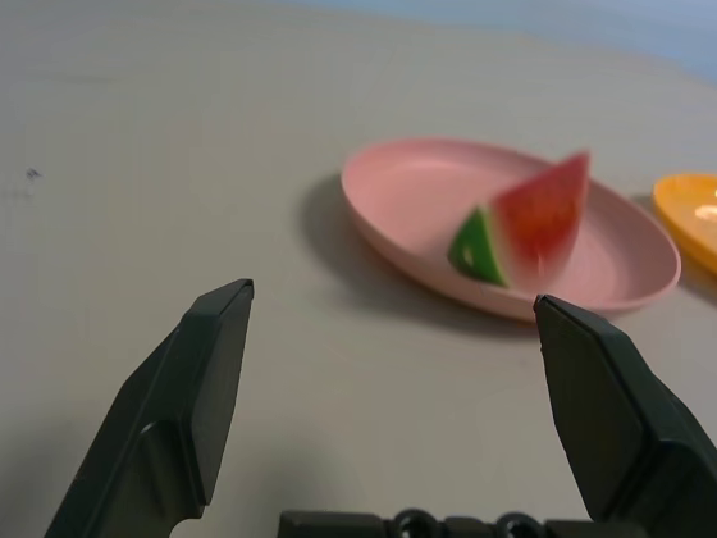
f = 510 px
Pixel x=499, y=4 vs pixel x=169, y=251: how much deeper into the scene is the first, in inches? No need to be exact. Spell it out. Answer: nineteen inches
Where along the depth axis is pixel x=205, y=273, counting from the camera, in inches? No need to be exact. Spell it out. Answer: nine inches
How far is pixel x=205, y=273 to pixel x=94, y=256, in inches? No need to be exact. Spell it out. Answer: two inches
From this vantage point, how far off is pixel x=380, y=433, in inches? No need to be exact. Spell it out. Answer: seven inches
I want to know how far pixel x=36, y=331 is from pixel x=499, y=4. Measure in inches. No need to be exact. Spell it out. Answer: thirty inches
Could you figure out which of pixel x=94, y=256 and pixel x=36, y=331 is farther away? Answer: pixel x=94, y=256
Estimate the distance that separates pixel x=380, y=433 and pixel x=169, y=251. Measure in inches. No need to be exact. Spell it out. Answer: six inches
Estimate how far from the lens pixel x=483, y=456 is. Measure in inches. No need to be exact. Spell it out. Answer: seven inches
